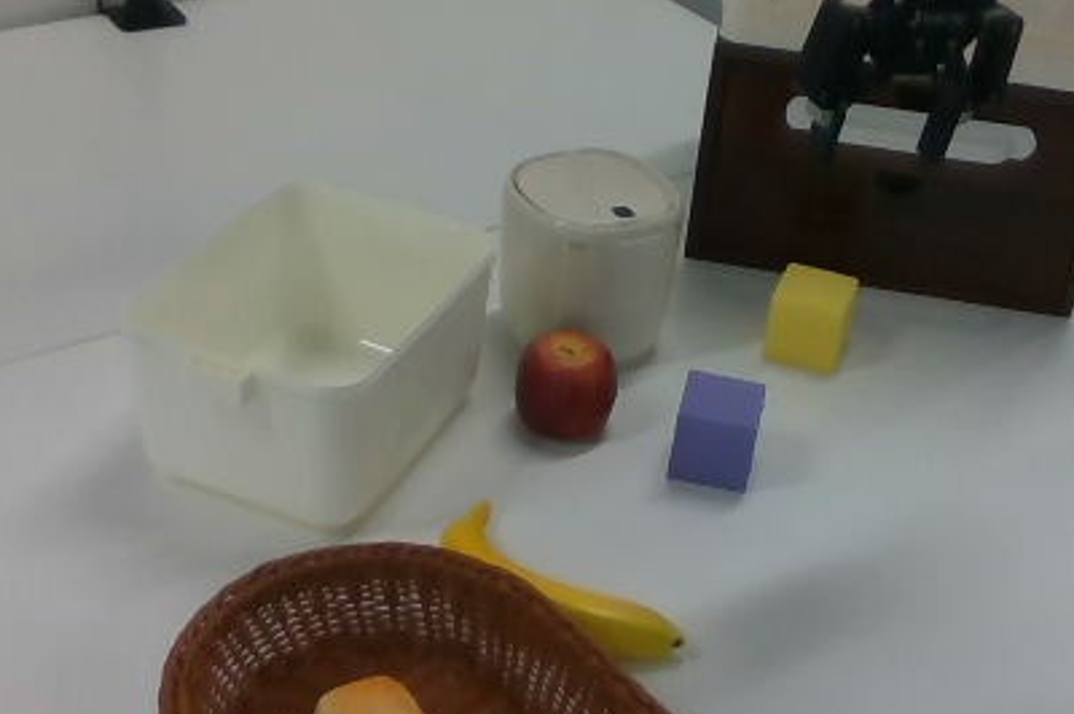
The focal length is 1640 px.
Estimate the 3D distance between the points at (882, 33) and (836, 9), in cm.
3.3
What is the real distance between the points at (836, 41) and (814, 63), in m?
0.030
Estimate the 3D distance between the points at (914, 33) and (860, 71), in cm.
3.8
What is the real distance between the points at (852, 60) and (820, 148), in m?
0.057
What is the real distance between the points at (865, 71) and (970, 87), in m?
0.085
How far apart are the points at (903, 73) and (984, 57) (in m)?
0.070
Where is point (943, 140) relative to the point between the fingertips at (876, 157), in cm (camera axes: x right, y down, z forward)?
4.4, -1.1, 0.4
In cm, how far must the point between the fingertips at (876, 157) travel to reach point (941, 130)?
4.7
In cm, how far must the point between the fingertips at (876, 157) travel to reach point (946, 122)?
5.0
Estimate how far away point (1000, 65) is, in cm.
103.4
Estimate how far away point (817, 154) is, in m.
1.019
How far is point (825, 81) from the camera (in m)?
0.980
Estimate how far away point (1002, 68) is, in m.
1.036
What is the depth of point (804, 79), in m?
0.994
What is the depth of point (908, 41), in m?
0.983
